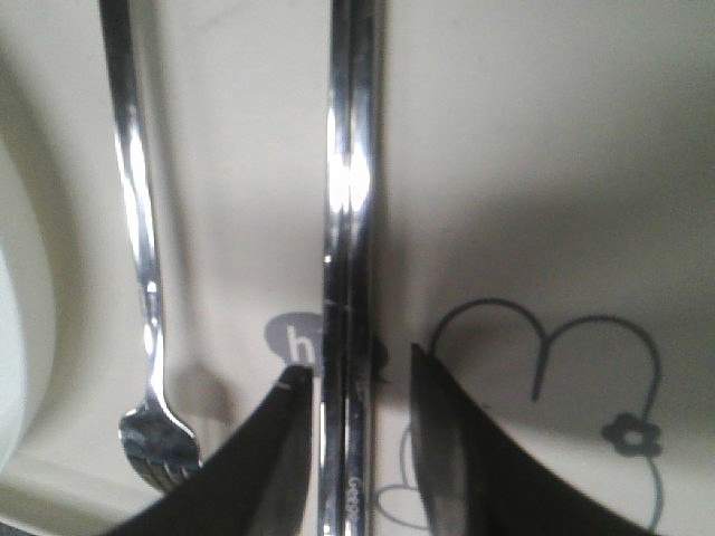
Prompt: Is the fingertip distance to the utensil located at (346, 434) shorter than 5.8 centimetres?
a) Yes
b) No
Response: a

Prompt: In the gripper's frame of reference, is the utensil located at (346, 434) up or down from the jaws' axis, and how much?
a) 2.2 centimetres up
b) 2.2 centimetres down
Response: b

